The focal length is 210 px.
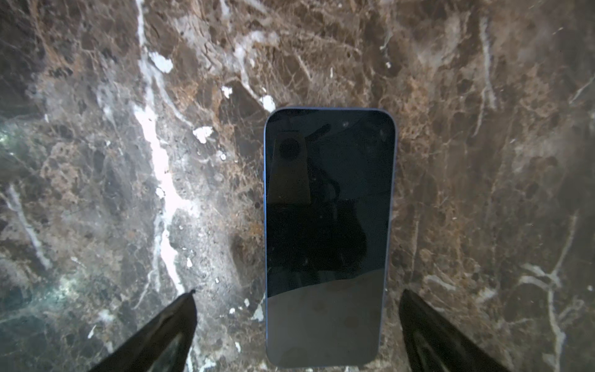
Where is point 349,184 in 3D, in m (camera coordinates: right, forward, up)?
(0.029, 0.117, 0.000)

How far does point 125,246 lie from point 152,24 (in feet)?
0.38

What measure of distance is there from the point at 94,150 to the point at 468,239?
0.746 feet

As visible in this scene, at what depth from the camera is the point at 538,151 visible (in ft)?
0.42

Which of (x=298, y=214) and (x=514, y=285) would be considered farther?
(x=514, y=285)

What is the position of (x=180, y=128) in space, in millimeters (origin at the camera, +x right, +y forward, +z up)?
(-64, 114, 29)

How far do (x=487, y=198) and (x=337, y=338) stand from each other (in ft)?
0.41

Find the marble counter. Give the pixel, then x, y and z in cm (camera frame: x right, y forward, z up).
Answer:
(96, 161), at (-11.0, 11.4, 1.2)

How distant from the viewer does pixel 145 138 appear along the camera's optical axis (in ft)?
0.37

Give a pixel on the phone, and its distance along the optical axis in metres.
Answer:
(328, 231), 0.120 metres

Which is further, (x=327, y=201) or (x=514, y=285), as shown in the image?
(x=514, y=285)

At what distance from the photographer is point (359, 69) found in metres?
0.12

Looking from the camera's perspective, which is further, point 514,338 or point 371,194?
point 514,338

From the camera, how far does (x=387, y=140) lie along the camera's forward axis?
115 millimetres

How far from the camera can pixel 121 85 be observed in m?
0.11

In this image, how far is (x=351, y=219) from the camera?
12.0 cm

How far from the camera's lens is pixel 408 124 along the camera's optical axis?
122 mm

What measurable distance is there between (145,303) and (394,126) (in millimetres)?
175

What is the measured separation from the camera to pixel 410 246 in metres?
0.13
